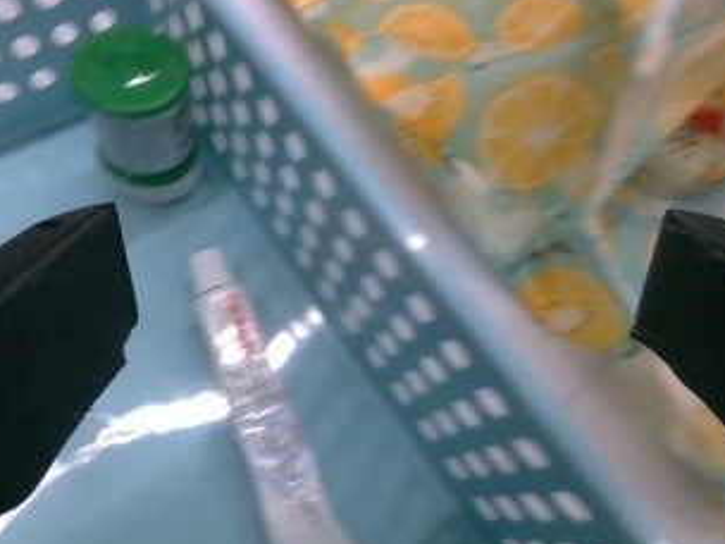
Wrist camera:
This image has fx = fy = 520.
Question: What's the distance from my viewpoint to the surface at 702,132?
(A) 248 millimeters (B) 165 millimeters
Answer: (A)

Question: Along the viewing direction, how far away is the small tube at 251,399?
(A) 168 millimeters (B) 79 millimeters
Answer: (A)

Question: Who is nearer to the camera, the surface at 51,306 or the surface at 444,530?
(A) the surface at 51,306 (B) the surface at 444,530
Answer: (A)

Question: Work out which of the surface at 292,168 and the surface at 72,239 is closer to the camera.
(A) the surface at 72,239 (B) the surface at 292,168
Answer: (A)

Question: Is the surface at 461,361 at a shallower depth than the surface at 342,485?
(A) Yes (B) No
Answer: (A)

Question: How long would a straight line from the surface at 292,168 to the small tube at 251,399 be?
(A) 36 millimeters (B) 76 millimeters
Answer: (B)

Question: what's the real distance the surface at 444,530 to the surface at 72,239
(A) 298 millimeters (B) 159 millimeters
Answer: (B)

